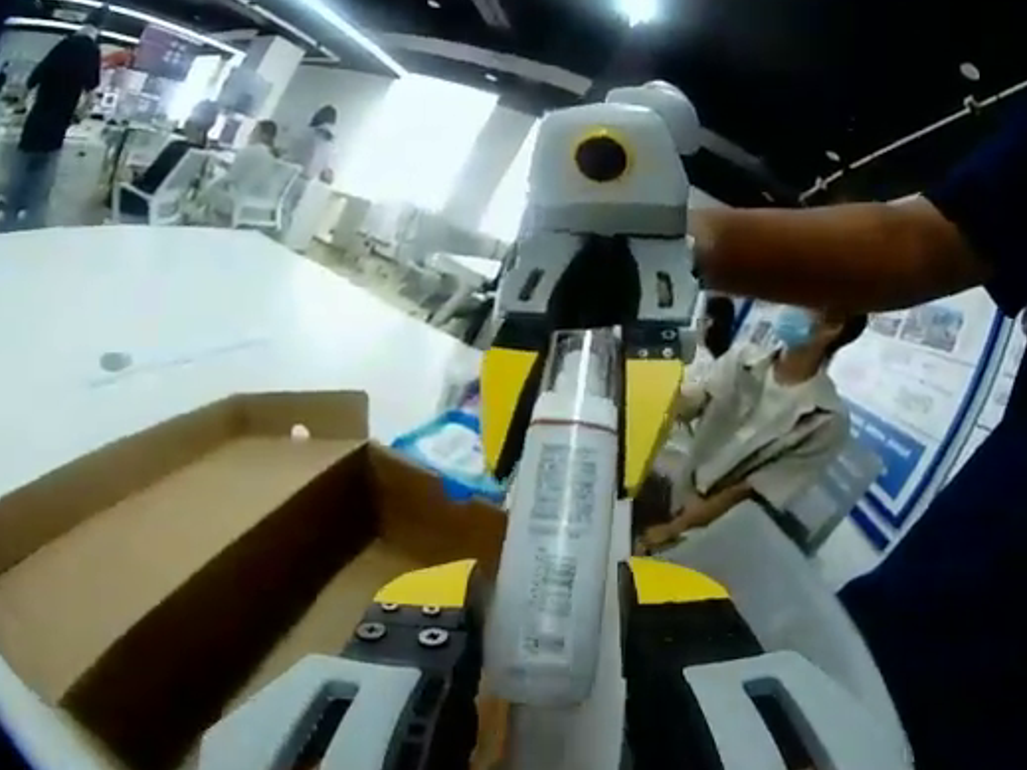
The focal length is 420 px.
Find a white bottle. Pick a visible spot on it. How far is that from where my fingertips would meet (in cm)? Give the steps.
Where the fingertips would meet: at (545, 539), depth ≈ 12.4 cm
White bottle: at (549, 594), depth ≈ 8.9 cm
Ahead = object depth − fingertip depth = 8.9 − 12.4 = -3.5 cm
Right of the fingertips ≈ 0.1 cm
Down from the fingertips ≈ 0.0 cm
Straight-line distance = √(ahead² + right² + down²) = √((-3.5)² + 0.1² + 0.0²) = 3.5 cm
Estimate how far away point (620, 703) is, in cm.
25.7
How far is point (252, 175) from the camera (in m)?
2.028
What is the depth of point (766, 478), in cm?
89.2
